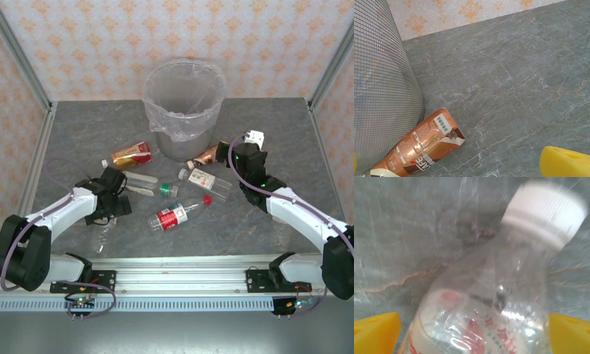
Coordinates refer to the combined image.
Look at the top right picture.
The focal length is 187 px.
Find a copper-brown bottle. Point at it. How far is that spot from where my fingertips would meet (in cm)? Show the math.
Where the fingertips would meet: pixel (448, 155), depth ≈ 9.3 cm
Copper-brown bottle: pixel (419, 151), depth ≈ 24.1 cm
Forward = object depth - fingertip depth = 24.1 - 9.3 = 14.8 cm
Right of the fingertips ≈ -3.6 cm
Down from the fingertips ≈ 5.1 cm
Total distance = √(forward² + right² + down²) = √(14.8² + (-3.6)² + 5.1²) = 16.1 cm
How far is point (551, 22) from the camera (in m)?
0.428
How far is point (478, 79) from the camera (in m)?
0.366
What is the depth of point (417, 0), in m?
0.437
